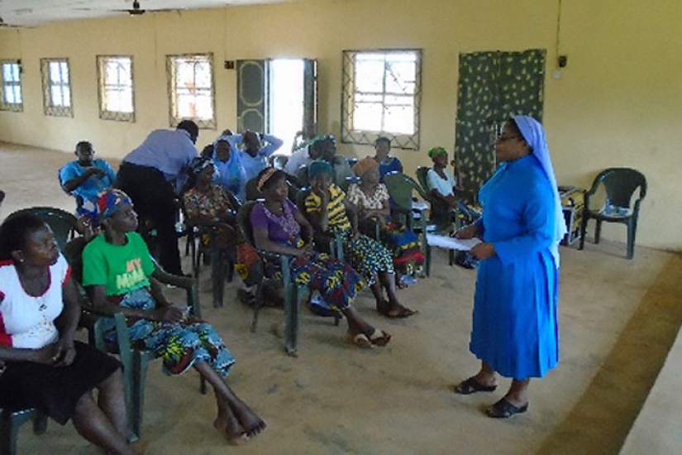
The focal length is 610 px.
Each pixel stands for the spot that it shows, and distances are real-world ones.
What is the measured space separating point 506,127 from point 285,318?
165 centimetres

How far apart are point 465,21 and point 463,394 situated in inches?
200

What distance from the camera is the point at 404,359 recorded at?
11.1 feet

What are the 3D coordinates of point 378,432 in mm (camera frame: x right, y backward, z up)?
(162, -2656, -891)

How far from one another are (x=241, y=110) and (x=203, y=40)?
1619mm

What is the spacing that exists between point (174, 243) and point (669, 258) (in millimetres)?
4464

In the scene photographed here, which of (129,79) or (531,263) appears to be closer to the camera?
(531,263)

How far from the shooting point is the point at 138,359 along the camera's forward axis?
2.48 meters

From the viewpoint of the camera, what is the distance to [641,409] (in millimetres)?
2686

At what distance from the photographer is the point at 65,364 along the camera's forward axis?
217cm

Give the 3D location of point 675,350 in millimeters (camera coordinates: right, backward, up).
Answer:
(1762, -3211, -646)

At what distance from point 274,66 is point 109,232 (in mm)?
6724

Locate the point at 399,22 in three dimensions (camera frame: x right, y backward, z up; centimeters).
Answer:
(71, -742, 249)

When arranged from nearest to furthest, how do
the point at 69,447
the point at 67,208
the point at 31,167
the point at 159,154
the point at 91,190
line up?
the point at 69,447 < the point at 159,154 < the point at 91,190 < the point at 67,208 < the point at 31,167

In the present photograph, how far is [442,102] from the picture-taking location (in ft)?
23.9

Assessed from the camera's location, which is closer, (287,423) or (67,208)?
(287,423)

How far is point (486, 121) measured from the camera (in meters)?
6.94

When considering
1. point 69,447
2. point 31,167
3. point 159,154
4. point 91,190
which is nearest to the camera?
point 69,447

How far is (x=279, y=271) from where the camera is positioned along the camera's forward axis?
355 cm

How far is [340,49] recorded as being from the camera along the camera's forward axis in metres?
7.99

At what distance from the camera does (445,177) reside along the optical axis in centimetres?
530

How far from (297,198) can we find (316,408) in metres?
1.60

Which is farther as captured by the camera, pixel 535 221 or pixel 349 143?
pixel 349 143
